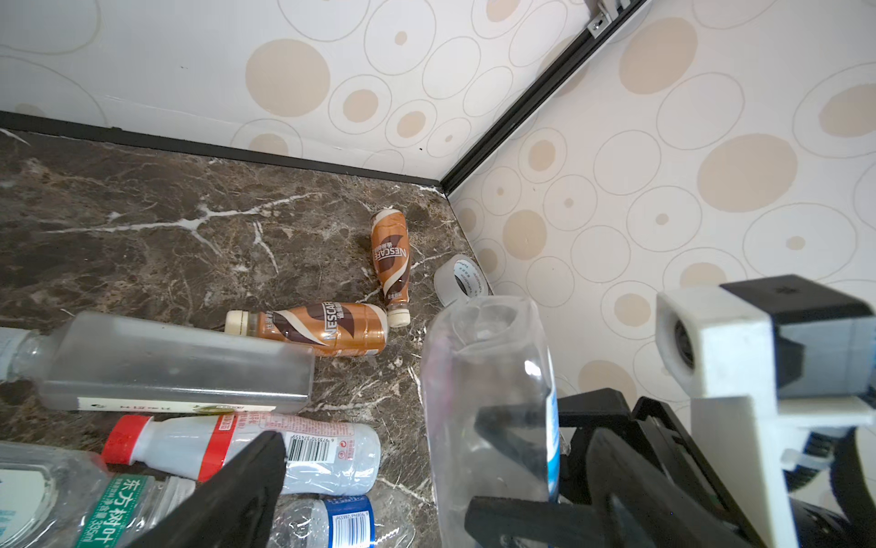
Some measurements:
Query: Where would you grab the frosted bottle at (111,362), its left or right side, to pull it in toward the middle of the image?
1) right
2) left
Result: 1
Query: Where, left or right, would the frosted bottle at (111,362) be in a top-bottom flipped copy of the picture?
1) left
2) right
Result: 1
